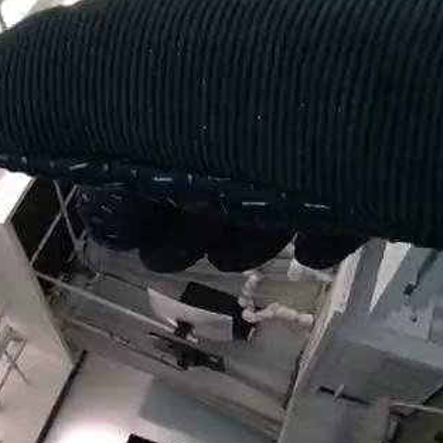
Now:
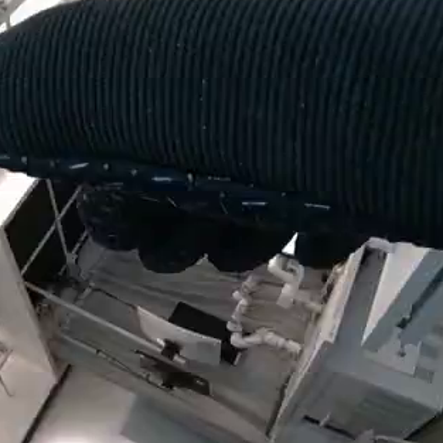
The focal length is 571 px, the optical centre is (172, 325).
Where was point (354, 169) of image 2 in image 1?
on the gripper
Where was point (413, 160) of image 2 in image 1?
on the gripper
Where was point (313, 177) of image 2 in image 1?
on the gripper
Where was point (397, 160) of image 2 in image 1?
on the gripper
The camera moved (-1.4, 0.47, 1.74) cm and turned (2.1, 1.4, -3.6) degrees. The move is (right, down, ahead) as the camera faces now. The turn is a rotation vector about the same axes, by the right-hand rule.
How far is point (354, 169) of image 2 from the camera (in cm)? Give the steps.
Same point in image 1: it moves with the camera, so can't triangulate
Estimated depth ~ 6.7 cm
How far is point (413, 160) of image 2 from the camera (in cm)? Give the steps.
Same point in image 1: it moves with the camera, so can't triangulate
Estimated depth ~ 6.4 cm
